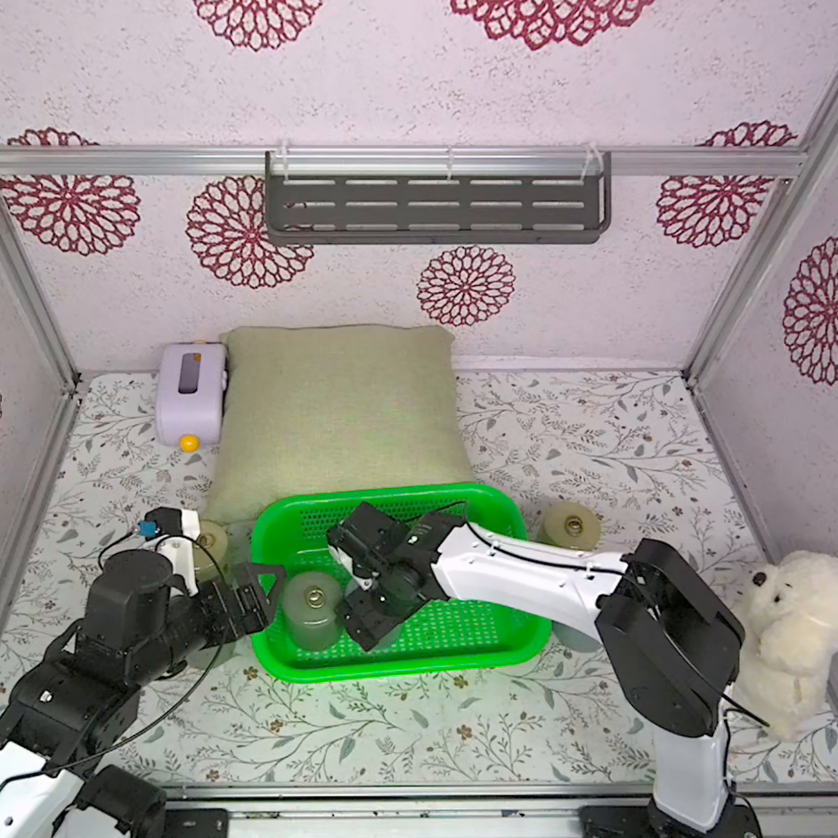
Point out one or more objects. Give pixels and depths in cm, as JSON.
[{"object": "yellow canister", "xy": [571, 524], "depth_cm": 92.2}, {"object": "yellow-green canister", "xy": [213, 541], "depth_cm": 90.6}, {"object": "green canister", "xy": [311, 601], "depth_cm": 84.8}, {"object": "green plastic basket", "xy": [288, 529], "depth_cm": 93.8}, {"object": "green linen cushion", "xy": [341, 406], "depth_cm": 103.9}, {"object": "white plush dog", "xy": [801, 606], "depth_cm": 74.0}]
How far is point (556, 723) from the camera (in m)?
0.85
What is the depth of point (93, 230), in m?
1.05
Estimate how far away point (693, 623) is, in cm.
51.6
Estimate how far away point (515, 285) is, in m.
1.16
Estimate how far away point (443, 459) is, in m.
0.98
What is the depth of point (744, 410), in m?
1.16
